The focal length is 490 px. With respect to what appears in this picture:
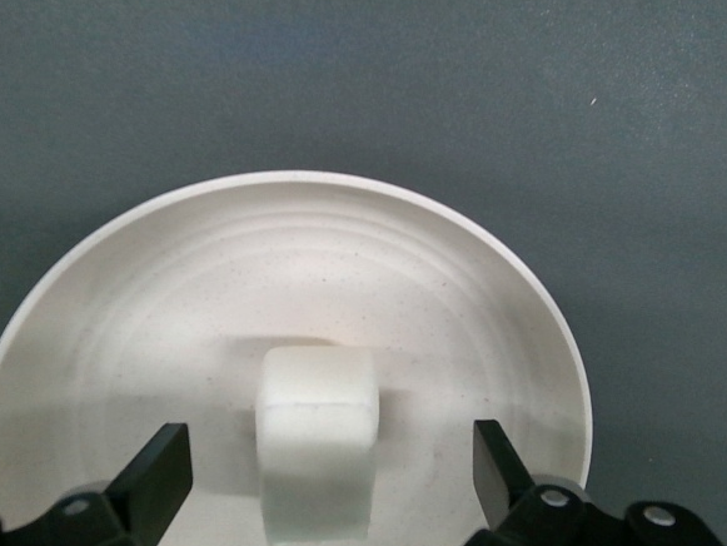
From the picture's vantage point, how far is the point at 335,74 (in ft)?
0.52

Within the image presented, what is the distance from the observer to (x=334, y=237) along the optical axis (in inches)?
6.50

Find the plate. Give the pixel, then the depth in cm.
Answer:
(461, 289), 16.9 cm

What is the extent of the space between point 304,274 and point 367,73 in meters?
0.07

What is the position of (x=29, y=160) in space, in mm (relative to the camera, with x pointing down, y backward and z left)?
(-36, -156, 109)

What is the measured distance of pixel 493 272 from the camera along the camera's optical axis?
0.517 feet

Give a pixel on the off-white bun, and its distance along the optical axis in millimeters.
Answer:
(317, 402), 143 millimeters

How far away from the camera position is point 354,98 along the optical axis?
16.0 centimetres

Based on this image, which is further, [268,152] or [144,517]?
[268,152]

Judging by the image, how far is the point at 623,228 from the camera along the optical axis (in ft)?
0.59

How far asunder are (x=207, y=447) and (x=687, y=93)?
217 millimetres

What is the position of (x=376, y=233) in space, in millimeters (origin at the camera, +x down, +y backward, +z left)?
(-13, -163, -4)

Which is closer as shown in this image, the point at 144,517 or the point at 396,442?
the point at 144,517

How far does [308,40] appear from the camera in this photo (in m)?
0.15

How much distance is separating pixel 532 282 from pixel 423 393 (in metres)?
0.06

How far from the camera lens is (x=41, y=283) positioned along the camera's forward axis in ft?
0.46

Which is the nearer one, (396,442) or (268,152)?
(268,152)

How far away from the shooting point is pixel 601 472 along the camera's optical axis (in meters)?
0.21

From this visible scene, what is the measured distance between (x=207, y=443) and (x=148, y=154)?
0.11 m
